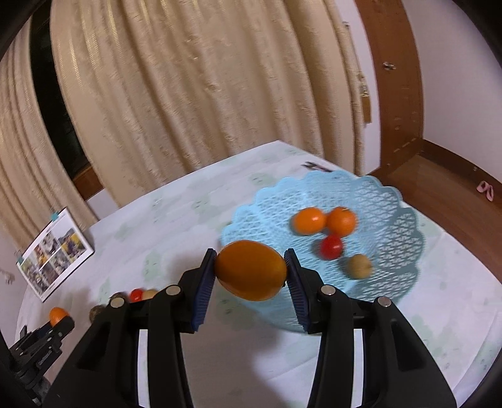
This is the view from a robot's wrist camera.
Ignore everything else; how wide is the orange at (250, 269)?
4.1 cm.
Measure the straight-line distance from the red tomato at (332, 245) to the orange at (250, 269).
12.6 cm.
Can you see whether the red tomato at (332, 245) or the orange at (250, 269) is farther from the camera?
The red tomato.
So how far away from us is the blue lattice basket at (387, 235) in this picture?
17.4 cm.
